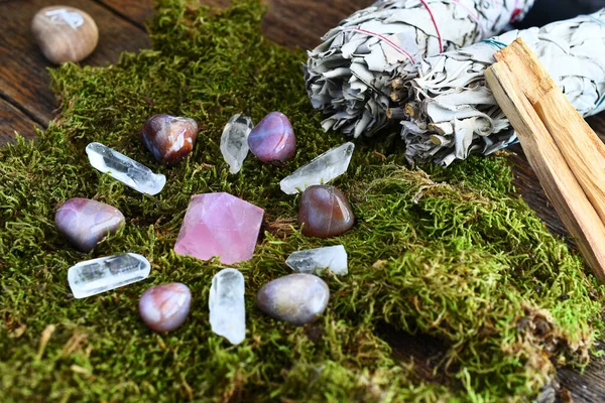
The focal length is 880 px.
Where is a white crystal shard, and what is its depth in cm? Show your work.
Pixel: (107, 273)
Edge pixels: (70, 282), (149, 264)
Apparent size = √((149 − 70)² + (282 − 264)²) = 81 px
Real size ≈ 2.9 cm
Distance = focal length × real size / apparent size = 880 × 2.9 / 81 = 31.5 cm
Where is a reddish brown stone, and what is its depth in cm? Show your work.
Pixel: (169, 137)
Edge pixels: (140, 133), (195, 141)
Apparent size = √((195 − 140)² + (141 − 133)²) = 56 px
Real size ≈ 2.3 cm
Distance = focal length × real size / apparent size = 880 × 2.3 / 56 = 36.1 cm
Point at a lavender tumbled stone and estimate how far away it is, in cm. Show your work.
Pixel: (87, 222)
Edge pixels: (54, 223), (124, 220)
Apparent size = √((124 − 54)² + (223 − 220)²) = 70 px
Real size ≈ 2.6 cm
Distance = focal length × real size / apparent size = 880 × 2.6 / 70 = 32.7 cm
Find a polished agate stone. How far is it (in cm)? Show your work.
Pixel: (294, 298)
Edge pixels: (256, 300), (329, 296)
Apparent size = √((329 − 256)² + (300 − 296)²) = 73 px
Real size ≈ 2.5 cm
Distance = focal length × real size / apparent size = 880 × 2.5 / 73 = 30.1 cm
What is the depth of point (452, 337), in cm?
30.5
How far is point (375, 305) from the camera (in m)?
0.316
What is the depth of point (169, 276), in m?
0.325
